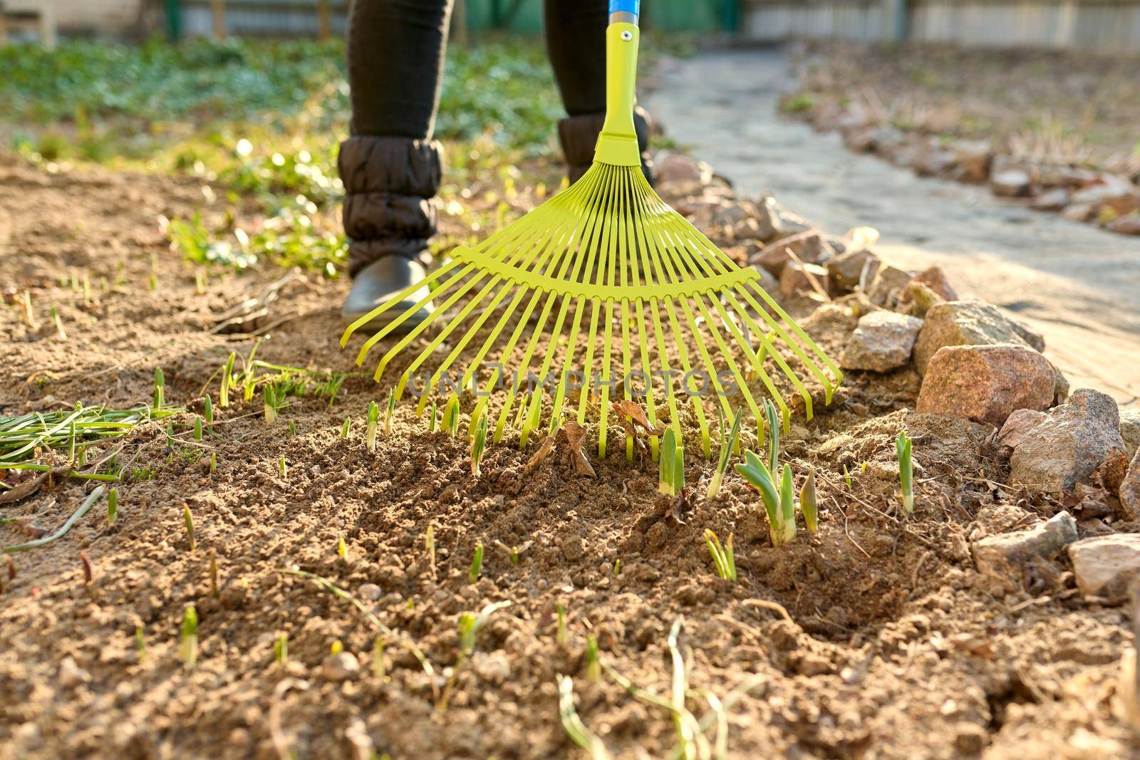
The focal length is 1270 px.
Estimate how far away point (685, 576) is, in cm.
103.7
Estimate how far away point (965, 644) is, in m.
0.952
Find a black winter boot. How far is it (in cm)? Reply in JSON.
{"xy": [387, 221], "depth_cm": 148.4}
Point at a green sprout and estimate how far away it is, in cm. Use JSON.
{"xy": [771, 497], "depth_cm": 104.9}
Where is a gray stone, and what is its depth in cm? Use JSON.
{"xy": [986, 382], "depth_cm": 121.3}
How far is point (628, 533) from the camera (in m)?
1.090
